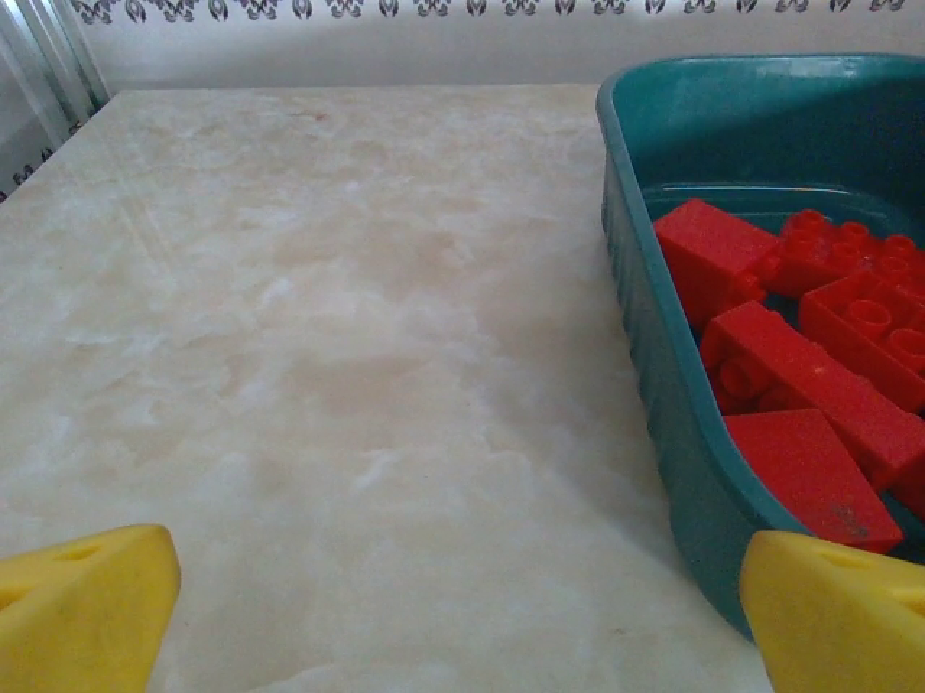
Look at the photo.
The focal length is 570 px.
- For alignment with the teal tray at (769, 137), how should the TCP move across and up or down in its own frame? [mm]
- 145mm to the right, 46mm up.
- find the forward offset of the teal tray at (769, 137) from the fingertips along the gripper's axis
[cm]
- 21.1cm.
